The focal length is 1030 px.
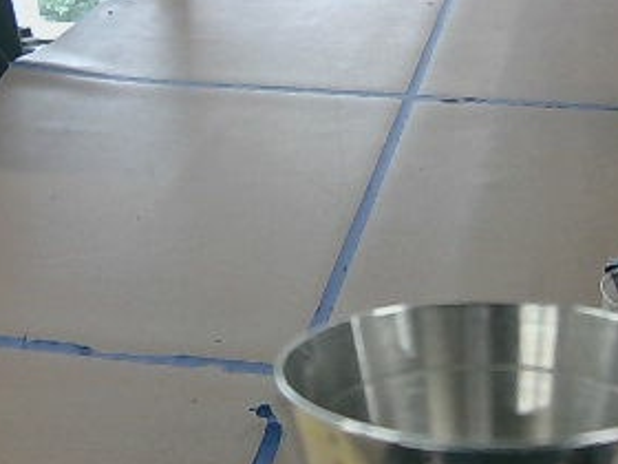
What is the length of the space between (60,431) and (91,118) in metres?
0.410

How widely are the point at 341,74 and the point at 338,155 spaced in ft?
0.565

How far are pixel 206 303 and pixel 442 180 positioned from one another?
228 millimetres

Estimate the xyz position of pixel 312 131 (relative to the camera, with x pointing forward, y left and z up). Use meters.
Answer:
(0.888, -0.003, 0.087)

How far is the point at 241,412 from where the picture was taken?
1.927 feet

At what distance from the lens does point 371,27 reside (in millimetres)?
1100

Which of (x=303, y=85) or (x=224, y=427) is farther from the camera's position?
(x=303, y=85)

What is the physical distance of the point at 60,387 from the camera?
0.618 meters

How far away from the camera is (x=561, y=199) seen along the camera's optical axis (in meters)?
0.765

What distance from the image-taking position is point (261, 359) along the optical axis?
626 millimetres

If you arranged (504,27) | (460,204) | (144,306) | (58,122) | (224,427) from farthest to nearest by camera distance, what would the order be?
(504,27)
(58,122)
(460,204)
(144,306)
(224,427)

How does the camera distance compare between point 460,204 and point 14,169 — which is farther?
point 14,169

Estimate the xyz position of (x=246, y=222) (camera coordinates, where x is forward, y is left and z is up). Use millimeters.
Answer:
(764, 46, 8)

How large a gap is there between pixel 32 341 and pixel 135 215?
154 millimetres

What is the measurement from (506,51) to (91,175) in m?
0.439

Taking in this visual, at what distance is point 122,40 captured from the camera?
1.100 meters

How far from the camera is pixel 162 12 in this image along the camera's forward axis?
117.2 cm

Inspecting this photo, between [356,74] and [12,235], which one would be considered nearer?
[12,235]

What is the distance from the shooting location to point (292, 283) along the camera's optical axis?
0.693 meters

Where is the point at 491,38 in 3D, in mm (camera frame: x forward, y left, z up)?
(1058, -191, 203)

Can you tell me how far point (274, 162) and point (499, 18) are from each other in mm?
398

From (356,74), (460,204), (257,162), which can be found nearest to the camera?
(460,204)

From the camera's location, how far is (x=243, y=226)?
0.761 m
